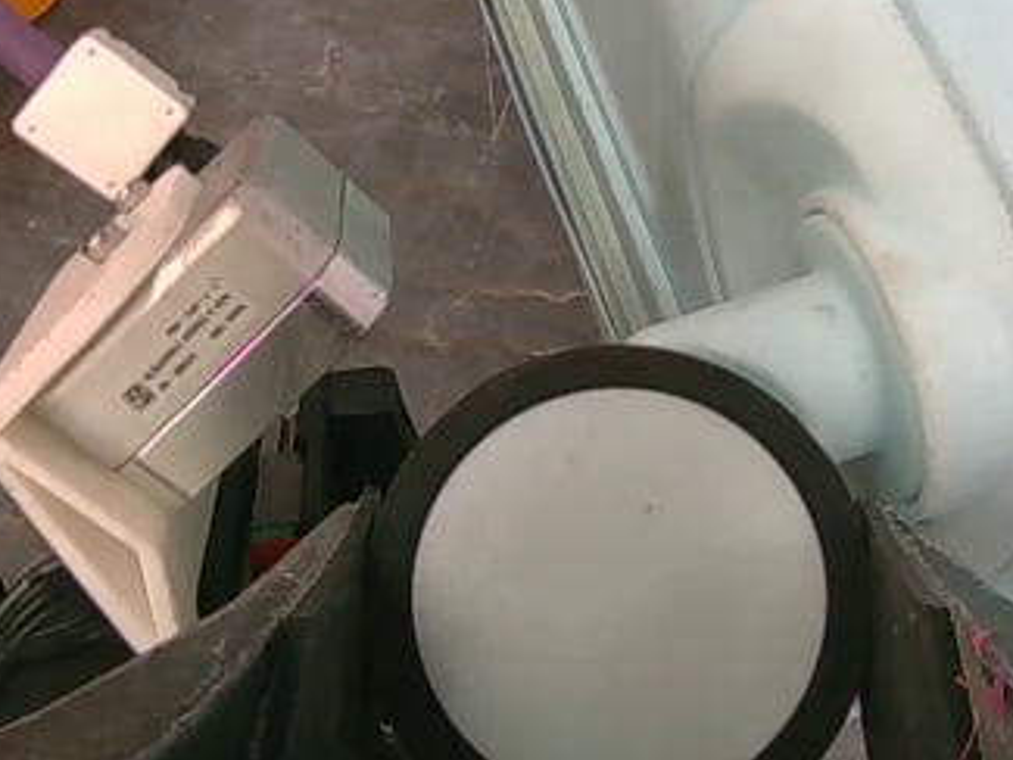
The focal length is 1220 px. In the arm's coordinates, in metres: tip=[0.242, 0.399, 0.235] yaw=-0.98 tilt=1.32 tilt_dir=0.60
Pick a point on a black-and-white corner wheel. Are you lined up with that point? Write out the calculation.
Black-and-white corner wheel: pixel (618, 630)
Spot straight below the gripper: (627, 538)
Error right in the picture ≈ 0.001 m
Error up in the picture ≈ -0.015 m
Picture right, in the arm's axes = (cos(yaw), sin(yaw)) = (cos(-0.98), sin(-0.98)) = (0.557, -0.830)
Picture up, in the arm's axes = (-sin(yaw), cos(yaw)) = (0.830, 0.557)
Move = error right · picture right + error up · picture up = 0.001 · (0.557, -0.830) + (-0.015) · (0.830, 0.557) = (-0.012, -0.009) m
Goal = tip + move = (0.242, 0.399) + (-0.012, -0.009) = (0.230, 0.390) m
Length of the move = √((-0.012)² + (-0.009)²) = 0.015 m
Lined up (within 0.02 m)? 0.015 < 0.02, so yes
